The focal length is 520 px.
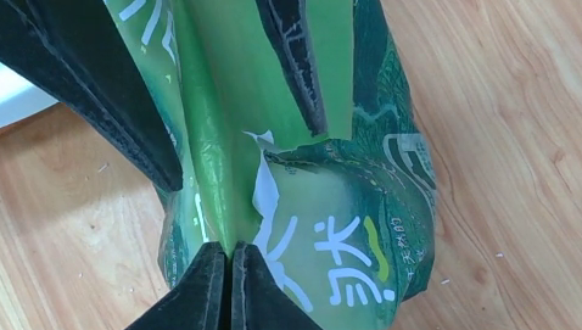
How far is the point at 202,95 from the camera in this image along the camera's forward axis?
145 millimetres

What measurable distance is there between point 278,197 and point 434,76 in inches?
8.25

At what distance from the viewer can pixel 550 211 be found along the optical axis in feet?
1.06

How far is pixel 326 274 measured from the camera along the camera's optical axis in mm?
170

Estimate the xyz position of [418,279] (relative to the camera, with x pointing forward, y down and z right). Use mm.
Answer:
(210, 45, 49)

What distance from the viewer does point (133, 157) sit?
0.427ft

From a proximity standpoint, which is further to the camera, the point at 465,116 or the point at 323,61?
the point at 465,116

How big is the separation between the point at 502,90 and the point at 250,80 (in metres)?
0.23

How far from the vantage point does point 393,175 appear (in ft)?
0.75

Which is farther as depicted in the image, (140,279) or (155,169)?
(140,279)

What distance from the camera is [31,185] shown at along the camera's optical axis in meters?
0.34

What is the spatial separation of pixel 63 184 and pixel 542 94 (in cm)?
30.9

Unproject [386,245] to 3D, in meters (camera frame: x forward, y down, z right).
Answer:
(0.192, 0.029, 0.034)

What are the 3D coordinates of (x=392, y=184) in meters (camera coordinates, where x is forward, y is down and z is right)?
(0.215, 0.008, 0.040)

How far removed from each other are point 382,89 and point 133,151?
146 mm

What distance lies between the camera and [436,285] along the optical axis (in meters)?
0.32

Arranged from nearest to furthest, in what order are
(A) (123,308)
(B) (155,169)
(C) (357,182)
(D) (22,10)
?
(D) (22,10), (B) (155,169), (C) (357,182), (A) (123,308)

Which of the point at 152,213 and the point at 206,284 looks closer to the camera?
the point at 206,284

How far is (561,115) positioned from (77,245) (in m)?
0.31

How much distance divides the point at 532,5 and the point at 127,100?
0.994 feet

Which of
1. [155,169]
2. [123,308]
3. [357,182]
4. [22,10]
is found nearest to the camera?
[22,10]

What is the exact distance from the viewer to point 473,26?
34.9cm

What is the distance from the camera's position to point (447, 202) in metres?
0.33
